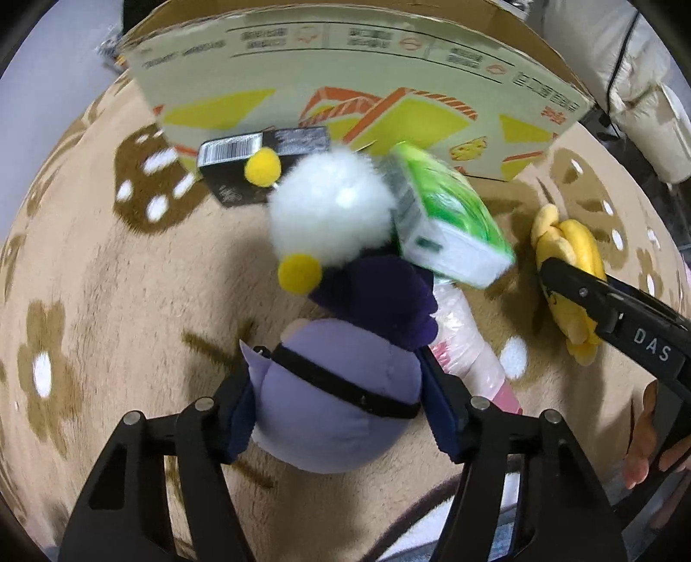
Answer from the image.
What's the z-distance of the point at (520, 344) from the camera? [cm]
Around 13.8 centimetres
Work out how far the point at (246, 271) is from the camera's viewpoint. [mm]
Around 132 millimetres
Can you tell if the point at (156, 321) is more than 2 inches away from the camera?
Yes
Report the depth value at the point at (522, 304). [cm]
Around 14.6 centimetres
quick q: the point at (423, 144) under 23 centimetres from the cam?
Yes
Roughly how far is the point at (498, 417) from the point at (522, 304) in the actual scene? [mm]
Around 113 millimetres
